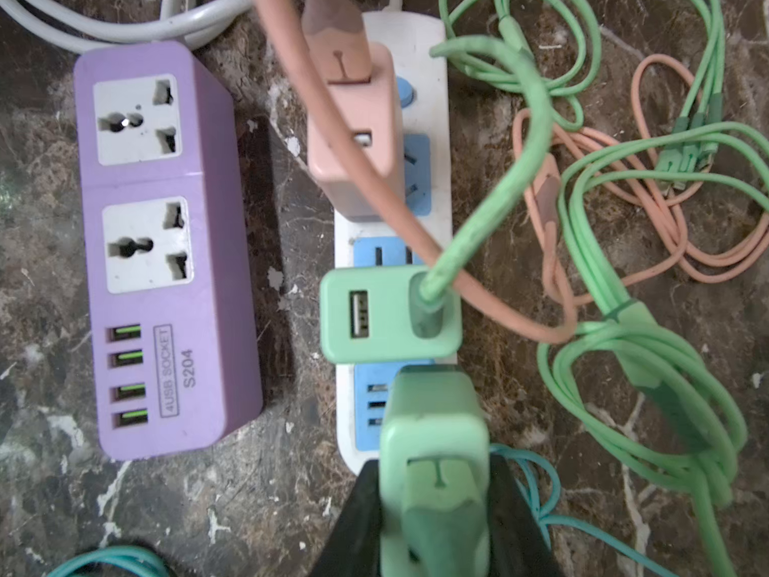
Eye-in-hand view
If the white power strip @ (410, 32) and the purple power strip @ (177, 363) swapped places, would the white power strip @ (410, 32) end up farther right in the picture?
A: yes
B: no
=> B: no
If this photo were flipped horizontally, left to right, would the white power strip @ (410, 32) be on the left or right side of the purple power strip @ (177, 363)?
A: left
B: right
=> A: left
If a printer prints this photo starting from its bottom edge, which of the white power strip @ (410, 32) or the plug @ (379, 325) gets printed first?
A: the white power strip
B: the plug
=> B: the plug
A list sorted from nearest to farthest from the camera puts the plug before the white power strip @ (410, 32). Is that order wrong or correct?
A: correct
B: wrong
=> A: correct
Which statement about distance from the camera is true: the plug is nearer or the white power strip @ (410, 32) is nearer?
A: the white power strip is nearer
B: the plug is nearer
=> B: the plug is nearer
